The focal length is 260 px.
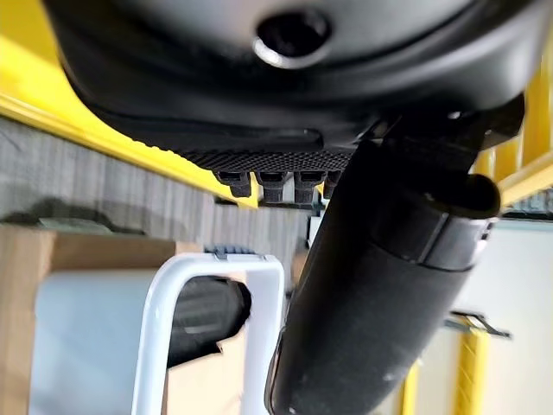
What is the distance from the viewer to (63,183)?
596mm

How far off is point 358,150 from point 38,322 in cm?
56.5

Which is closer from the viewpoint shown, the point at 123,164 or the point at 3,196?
the point at 3,196

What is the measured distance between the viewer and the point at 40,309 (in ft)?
1.335

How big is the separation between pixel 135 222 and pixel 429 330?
85.7 centimetres

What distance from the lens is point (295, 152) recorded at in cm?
7.2

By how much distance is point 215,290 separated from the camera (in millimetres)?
477

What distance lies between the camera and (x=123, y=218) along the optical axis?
0.736 m

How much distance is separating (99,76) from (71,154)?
73.7 cm

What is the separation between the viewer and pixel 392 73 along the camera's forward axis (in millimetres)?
45

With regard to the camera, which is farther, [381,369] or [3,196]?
[3,196]

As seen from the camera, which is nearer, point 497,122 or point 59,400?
point 497,122

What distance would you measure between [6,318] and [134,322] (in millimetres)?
333

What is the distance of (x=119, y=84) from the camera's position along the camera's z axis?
0.049 metres

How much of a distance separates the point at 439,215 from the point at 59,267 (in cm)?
55.8

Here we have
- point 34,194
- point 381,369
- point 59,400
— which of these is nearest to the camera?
point 381,369

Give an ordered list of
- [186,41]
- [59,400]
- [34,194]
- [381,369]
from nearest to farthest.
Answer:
[186,41] < [381,369] < [59,400] < [34,194]

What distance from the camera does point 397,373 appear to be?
6.9 centimetres

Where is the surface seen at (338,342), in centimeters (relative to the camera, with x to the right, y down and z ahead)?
(1.3, 3.2, 6.7)

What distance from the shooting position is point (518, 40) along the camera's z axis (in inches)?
1.57

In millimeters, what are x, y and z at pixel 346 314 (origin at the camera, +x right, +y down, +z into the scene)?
(14, 23, 64)

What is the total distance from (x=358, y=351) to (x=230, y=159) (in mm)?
68

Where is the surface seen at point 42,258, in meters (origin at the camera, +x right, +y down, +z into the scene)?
(-0.399, 0.065, 0.422)
